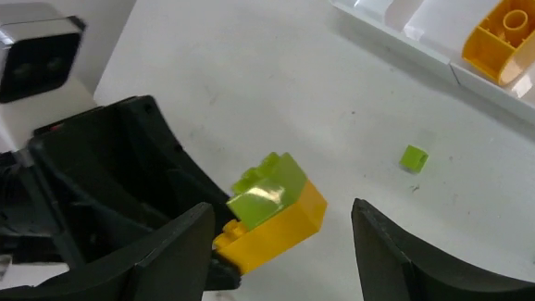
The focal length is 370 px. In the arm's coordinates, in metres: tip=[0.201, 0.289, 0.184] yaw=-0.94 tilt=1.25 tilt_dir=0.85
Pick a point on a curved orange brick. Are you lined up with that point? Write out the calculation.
Curved orange brick: at (516, 30)
Going straight down, the gripper lands at: (406, 240)
Gap right in the image ≈ 0.097 m
Gap up in the image ≈ 0.116 m
Image right, in the arm's axes = (cos(yaw), sin(yaw)) = (cos(-0.94), sin(-0.94)) = (0.590, -0.808)
Image up, in the arm's axes = (-sin(yaw), cos(yaw)) = (0.808, 0.590)
Move = gap right * image right + gap up * image up = 0.097 * (0.590, -0.808) + 0.116 * (0.808, 0.590) = (0.151, -0.010) m
Goal = tip + move = (0.201, 0.289) + (0.151, -0.010) = (0.352, 0.279) m
Distance to move = sqrt(0.151^2 + (-0.010)^2) = 0.151 m
Lined up (within 0.02 m)? 0.151 >= 0.02, so no
